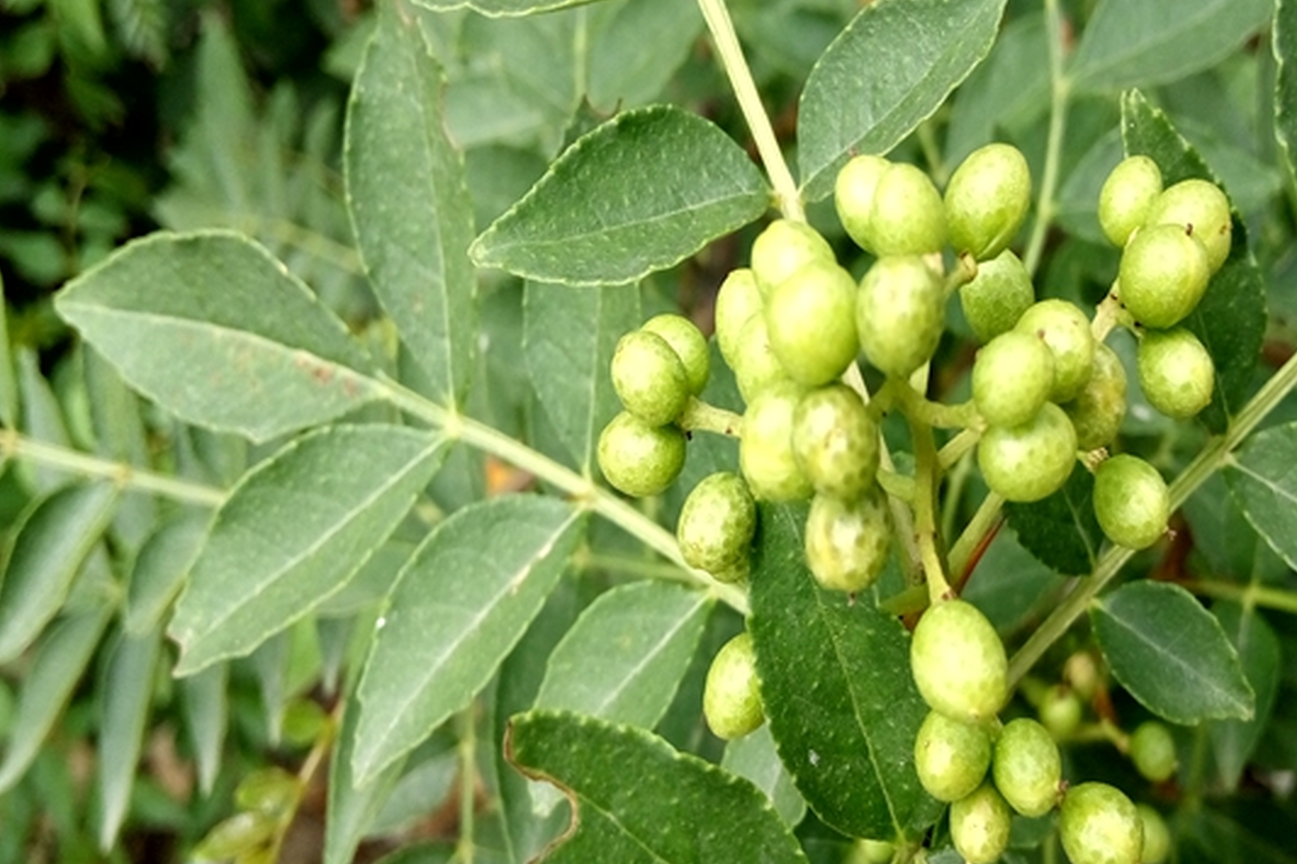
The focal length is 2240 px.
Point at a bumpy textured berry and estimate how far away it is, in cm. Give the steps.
Position in the image: (959, 663)
Edges: (940, 602), (979, 721)
Size in the image = √((979 - 940)² + (721 - 602)²) = 125 px
Actual size ≈ 1.1 cm
Depth = focal length · actual size / size in the image = 2240 · 1.1 / 125 = 19.7 cm
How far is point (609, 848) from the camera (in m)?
0.191
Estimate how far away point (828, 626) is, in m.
0.198
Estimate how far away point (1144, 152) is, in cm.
20.9
